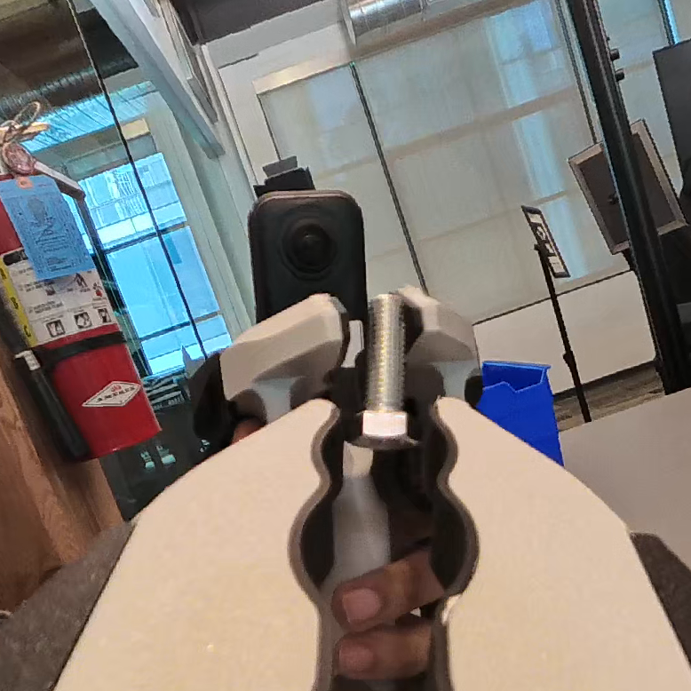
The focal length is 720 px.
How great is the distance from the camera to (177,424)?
452.0 cm

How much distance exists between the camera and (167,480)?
3.477 meters

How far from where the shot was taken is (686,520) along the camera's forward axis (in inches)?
16.02

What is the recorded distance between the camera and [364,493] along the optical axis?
0.698ft

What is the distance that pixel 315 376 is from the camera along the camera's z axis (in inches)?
6.40

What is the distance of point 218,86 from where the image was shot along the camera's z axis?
5081mm

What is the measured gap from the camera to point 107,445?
81.1cm
